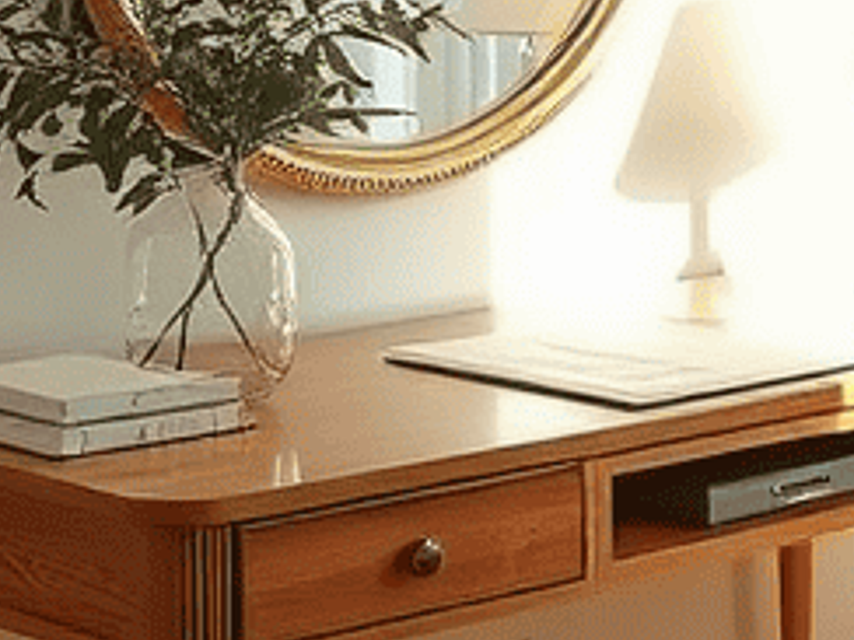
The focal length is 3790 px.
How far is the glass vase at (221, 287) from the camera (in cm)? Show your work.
Edge pixels: (211, 174), (211, 375)
Real span: about 18.4 cm
Apparent span = 375 - 174 = 201 px
Depth = focal length * real span / apparent span = 3790 * 18.4 / 201 = 346.9 cm
